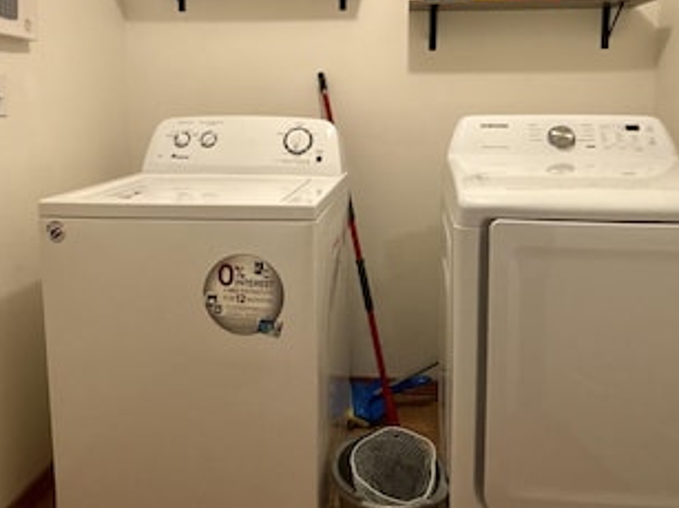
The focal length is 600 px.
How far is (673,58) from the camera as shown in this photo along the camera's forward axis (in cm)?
187

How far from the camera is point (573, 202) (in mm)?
1152

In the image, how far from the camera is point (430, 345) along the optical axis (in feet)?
7.64

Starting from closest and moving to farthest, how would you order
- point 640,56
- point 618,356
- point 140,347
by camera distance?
1. point 618,356
2. point 140,347
3. point 640,56

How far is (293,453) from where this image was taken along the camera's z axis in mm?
1515

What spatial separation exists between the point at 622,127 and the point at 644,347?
2.37ft

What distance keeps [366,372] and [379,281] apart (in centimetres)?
35

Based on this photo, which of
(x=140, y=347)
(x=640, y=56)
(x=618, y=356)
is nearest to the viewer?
(x=618, y=356)

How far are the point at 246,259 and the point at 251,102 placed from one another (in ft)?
3.20

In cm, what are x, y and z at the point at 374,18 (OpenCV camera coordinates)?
(13, -86, 205)

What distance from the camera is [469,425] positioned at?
132 cm

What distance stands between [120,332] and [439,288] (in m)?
1.18

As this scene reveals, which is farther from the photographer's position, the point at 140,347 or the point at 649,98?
the point at 649,98

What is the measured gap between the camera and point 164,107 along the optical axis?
2230 mm

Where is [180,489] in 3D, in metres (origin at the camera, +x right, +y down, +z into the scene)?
(-0.38, 0.55, 1.58)

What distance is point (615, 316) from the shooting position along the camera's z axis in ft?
3.92

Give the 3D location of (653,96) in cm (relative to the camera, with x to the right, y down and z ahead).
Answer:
(112, -57, 202)

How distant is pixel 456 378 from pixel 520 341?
160 millimetres

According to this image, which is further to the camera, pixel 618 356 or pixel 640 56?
pixel 640 56

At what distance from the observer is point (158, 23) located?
2147 millimetres

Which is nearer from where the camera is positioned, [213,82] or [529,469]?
[529,469]

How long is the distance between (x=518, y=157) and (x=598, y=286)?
23.1 inches

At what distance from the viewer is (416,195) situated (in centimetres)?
221
